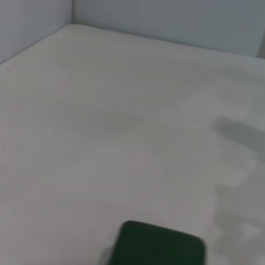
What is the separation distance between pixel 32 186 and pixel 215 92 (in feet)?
1.036

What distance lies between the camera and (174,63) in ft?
1.933

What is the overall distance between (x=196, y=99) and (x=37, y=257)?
0.323m

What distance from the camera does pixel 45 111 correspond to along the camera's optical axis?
41.8 centimetres

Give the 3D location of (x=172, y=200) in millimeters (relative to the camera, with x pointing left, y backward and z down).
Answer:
(-38, -317, 64)

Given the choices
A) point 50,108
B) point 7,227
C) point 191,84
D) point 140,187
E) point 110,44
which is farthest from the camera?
point 110,44

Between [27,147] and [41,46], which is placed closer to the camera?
[27,147]

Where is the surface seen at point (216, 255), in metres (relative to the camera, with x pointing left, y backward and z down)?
(-0.066, -0.269, 0.098)

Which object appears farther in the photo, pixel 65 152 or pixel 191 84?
pixel 191 84

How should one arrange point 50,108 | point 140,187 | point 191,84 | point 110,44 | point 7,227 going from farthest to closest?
point 110,44 → point 191,84 → point 50,108 → point 140,187 → point 7,227

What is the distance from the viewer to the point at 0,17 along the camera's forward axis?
46.9cm

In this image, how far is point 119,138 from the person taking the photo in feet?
1.281

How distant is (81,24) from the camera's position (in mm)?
677

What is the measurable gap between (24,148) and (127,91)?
186mm

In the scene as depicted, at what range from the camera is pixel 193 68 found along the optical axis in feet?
1.901

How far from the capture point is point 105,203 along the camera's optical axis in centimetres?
30.4

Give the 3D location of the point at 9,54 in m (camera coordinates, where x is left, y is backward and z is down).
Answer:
(0.187, -0.513, -0.118)

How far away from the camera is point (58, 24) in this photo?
0.639 metres

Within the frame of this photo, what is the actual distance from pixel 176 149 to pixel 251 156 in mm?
85

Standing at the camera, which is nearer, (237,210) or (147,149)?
(237,210)

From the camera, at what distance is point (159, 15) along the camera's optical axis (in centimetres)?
60.2

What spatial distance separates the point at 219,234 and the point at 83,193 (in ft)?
0.414

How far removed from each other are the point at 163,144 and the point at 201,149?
0.146 ft
